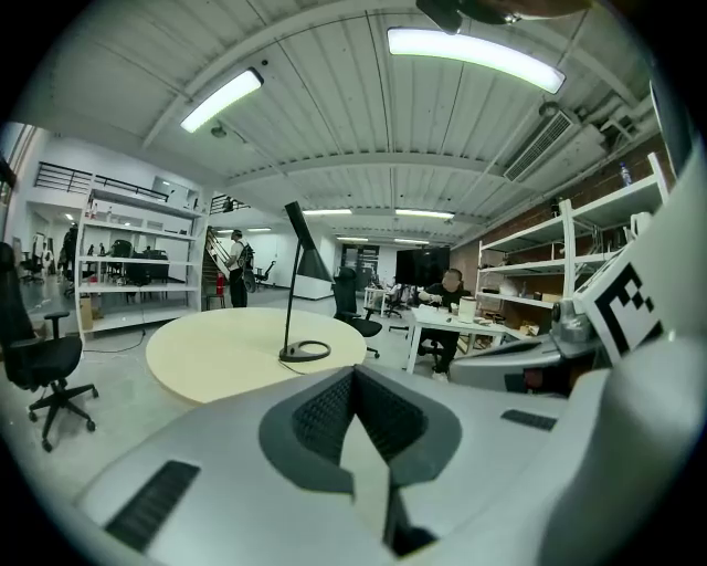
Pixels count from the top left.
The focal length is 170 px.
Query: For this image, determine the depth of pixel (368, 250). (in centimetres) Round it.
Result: ~535 centimetres.
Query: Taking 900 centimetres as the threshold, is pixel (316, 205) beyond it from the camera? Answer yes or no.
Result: No.
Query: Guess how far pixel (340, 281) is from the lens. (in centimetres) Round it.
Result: ~213 centimetres.
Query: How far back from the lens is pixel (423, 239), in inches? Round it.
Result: ~196 inches.
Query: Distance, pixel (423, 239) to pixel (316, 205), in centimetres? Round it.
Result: ~339 centimetres.
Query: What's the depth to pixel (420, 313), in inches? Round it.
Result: ~63 inches.
